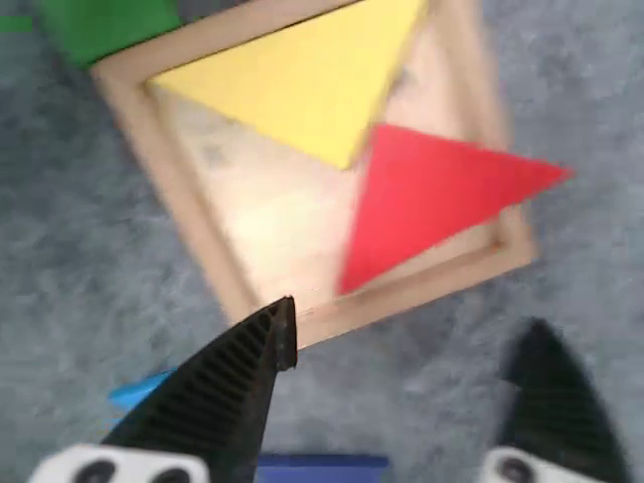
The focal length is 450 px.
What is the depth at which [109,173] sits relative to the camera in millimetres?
161

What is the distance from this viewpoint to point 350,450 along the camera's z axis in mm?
216

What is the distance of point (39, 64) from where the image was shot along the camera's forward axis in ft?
0.485

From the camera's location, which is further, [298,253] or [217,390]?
[298,253]

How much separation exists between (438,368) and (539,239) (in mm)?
72

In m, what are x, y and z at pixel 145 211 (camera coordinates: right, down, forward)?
(-0.069, -0.011, 0.167)

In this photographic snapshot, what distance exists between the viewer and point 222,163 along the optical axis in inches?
6.43

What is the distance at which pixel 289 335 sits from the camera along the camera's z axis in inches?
4.61

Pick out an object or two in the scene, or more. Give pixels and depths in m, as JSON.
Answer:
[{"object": "red triangle", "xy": [433, 196], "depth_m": 0.173}]

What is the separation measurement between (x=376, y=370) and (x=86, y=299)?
123mm

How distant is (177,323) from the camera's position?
0.184m

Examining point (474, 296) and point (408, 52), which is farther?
point (474, 296)

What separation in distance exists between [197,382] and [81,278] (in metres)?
0.107

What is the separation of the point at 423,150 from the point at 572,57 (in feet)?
0.215

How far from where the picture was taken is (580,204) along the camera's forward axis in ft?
0.620

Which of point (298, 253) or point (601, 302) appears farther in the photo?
point (601, 302)

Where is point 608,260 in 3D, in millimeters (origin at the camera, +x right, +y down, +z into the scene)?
(121, 8, 199)

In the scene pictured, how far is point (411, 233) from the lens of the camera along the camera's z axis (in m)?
0.177
